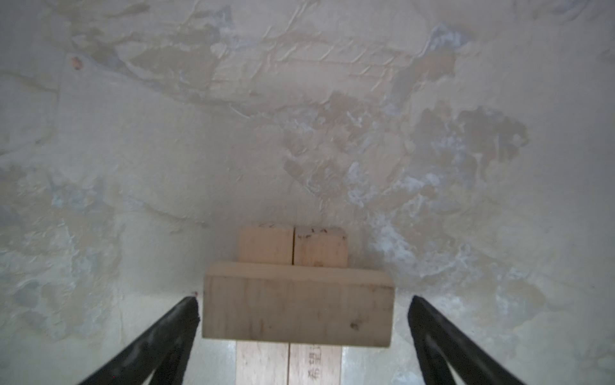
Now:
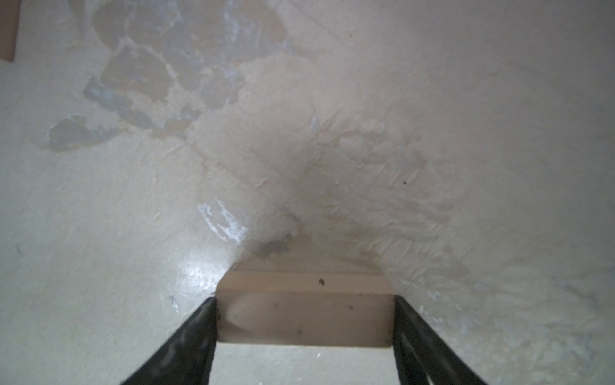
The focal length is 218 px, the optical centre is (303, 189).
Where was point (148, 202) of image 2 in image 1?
out of view
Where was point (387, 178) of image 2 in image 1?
out of view
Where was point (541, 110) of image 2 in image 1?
out of view
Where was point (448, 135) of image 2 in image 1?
out of view
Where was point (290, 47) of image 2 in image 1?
[549, 306]
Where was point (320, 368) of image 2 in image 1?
out of view
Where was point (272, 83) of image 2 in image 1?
[540, 336]
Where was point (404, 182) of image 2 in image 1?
out of view
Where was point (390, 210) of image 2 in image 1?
out of view
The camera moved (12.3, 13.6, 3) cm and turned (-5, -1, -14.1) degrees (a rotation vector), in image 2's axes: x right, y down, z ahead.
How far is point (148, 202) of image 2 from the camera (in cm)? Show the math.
Match in image 1: out of view, so can't triangulate
Estimated depth ≈ 10.1 cm
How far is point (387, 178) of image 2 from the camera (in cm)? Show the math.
Match in image 1: out of view, so can't triangulate
Estimated depth ≈ 9.7 cm
